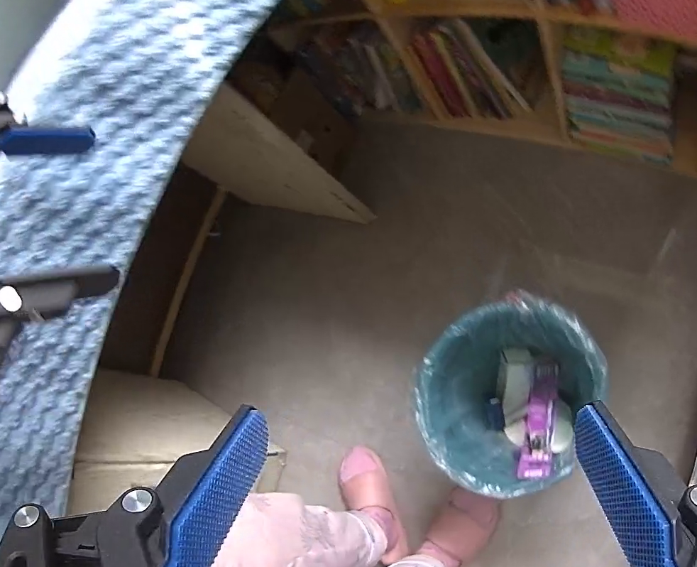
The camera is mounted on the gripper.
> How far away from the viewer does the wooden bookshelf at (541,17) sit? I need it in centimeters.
51 cm
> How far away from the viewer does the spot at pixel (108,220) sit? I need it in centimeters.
37 cm
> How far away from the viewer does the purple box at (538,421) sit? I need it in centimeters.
54 cm
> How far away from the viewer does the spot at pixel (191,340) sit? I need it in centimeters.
118 cm
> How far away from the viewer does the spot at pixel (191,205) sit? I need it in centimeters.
114 cm
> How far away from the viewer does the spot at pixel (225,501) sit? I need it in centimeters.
9 cm
